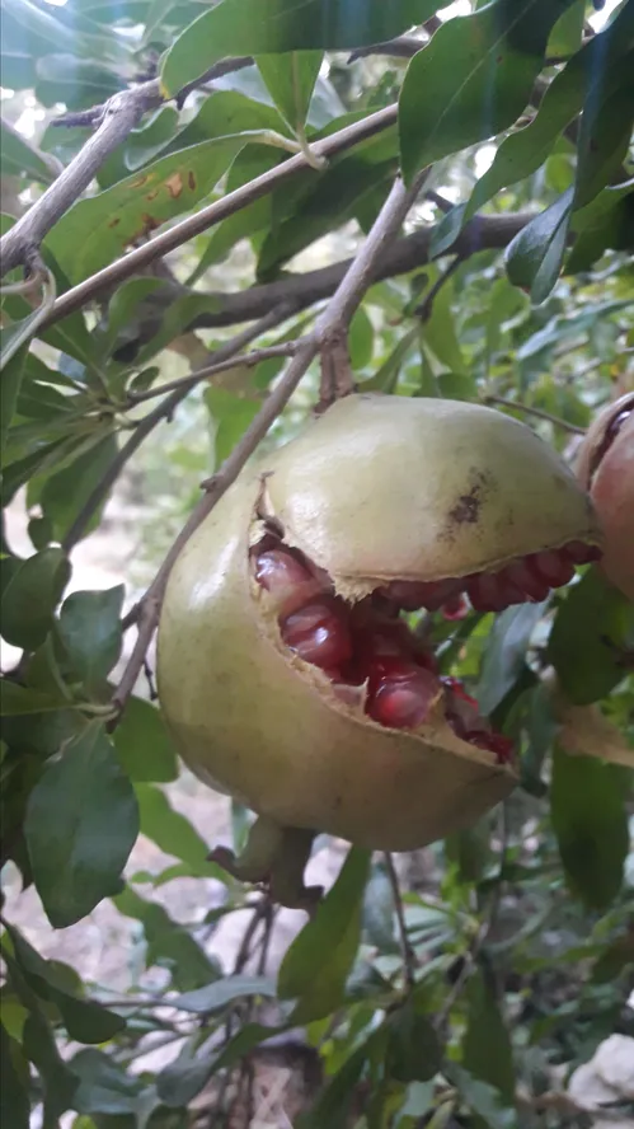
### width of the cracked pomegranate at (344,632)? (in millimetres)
86 millimetres

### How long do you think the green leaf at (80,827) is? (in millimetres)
37 millimetres

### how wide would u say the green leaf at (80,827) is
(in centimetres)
2.0 centimetres

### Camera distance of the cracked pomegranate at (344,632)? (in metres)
0.239 metres

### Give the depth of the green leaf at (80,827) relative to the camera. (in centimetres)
25.6 centimetres

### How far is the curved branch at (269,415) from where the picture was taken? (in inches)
10.5 inches

